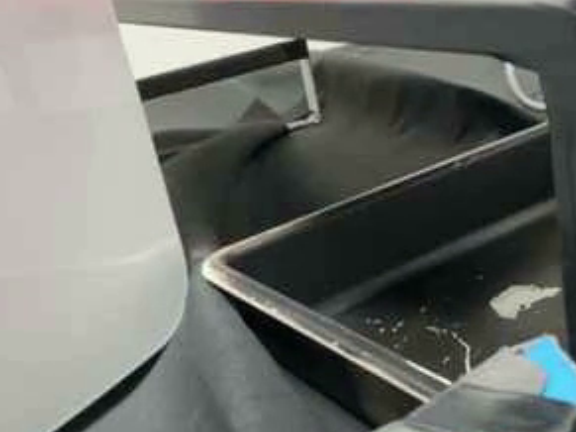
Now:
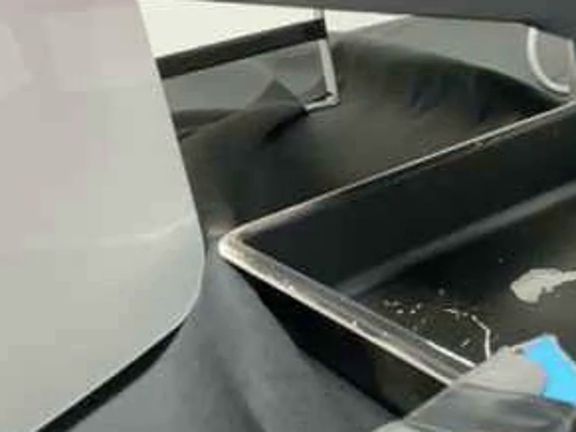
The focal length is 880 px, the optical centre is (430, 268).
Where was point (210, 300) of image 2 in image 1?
[194, 322]
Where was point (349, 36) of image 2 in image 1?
[329, 54]
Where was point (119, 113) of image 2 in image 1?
[102, 140]
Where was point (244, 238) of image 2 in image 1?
[226, 260]
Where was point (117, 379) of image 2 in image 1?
[102, 401]
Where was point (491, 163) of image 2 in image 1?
[470, 182]
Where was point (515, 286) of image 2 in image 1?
[494, 302]
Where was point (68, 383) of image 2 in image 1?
[53, 406]
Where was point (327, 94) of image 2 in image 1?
[309, 112]
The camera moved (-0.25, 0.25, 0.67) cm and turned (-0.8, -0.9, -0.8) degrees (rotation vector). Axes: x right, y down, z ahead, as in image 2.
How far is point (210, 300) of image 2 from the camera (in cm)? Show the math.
Same point in image 1: (194, 322)
Lens distortion: small
Without the rotation = (194, 322) rotated by (0.8, 0.9, 0.8) degrees = (208, 306)
Parallax in y = 306 - 300 = 6 px, too small to triangulate
Depth: about 35.4 cm
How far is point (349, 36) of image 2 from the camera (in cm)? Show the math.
Same point in image 1: (329, 54)
Lens distortion: small
Without the rotation = (329, 54) rotated by (0.8, 0.9, 0.8) degrees = (346, 40)
Parallax in y = 40 - 36 = 4 px, too small to triangulate
Depth: about 80.8 cm
